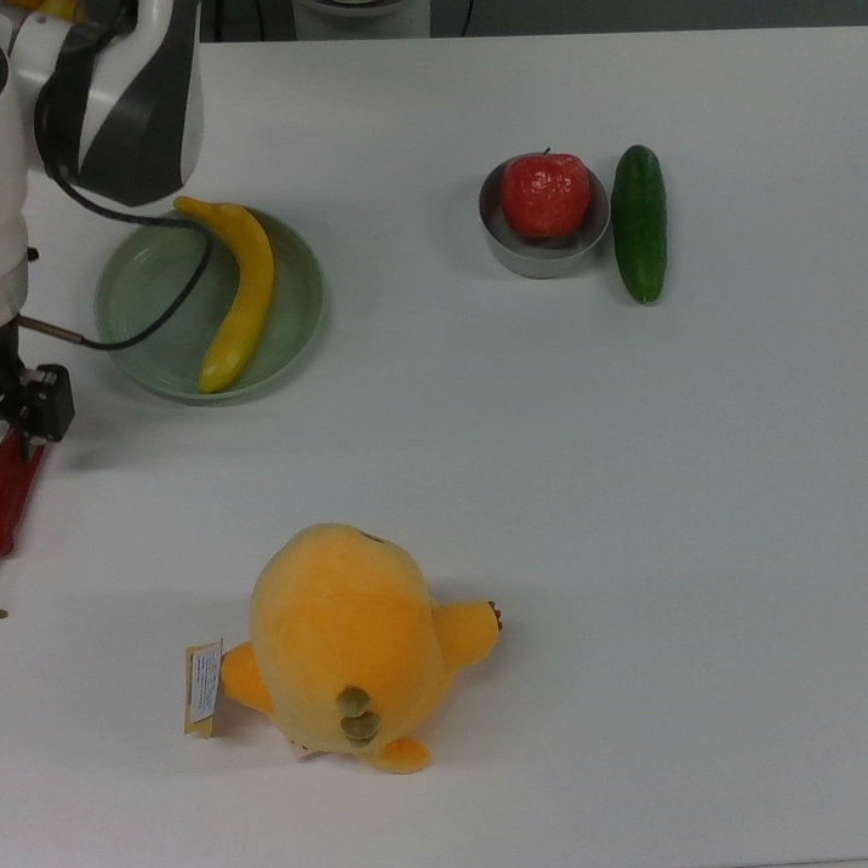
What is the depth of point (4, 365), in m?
0.742
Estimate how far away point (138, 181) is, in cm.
67.0
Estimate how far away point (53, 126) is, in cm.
64.9
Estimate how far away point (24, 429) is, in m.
0.797
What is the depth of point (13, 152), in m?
0.602
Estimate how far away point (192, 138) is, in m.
0.680
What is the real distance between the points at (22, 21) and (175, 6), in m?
0.091
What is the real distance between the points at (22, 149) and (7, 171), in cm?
1.8
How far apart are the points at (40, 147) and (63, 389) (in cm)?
19.0
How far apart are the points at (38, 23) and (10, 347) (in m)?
0.213
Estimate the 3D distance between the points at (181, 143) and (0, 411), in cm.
24.9
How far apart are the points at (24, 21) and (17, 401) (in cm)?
27.0
